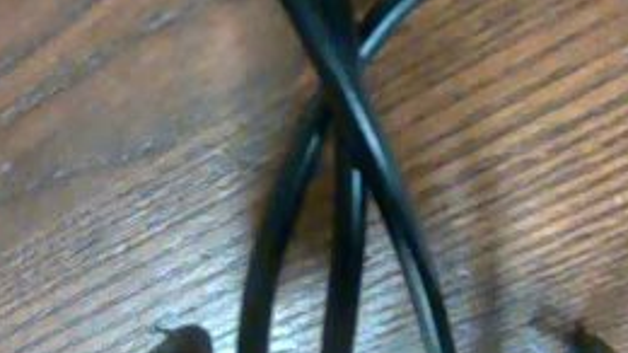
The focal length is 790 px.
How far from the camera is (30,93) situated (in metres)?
0.104

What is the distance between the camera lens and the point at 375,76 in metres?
0.089

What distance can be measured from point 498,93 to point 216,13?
34 mm

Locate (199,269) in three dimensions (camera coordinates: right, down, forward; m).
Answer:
(-0.015, 0.012, 0.109)

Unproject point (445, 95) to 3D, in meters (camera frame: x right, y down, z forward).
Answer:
(0.015, -0.009, 0.088)

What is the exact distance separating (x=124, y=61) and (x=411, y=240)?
41mm

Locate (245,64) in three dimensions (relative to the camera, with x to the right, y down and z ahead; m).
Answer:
(-0.008, -0.013, 0.093)

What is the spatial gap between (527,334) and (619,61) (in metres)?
0.037

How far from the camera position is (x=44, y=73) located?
10.3cm

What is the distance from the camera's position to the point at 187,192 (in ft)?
0.341

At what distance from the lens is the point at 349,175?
0.094 meters

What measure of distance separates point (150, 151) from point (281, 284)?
0.024 m

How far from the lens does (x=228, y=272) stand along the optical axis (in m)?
0.107

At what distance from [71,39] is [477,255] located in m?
0.056

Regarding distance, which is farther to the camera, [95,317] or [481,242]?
[95,317]

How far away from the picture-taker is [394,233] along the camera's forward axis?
3.67 inches

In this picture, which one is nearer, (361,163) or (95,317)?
(361,163)

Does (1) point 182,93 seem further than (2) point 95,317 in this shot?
No

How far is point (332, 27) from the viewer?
85 millimetres

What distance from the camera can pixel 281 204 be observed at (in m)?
0.099

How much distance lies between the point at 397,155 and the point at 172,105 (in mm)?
29
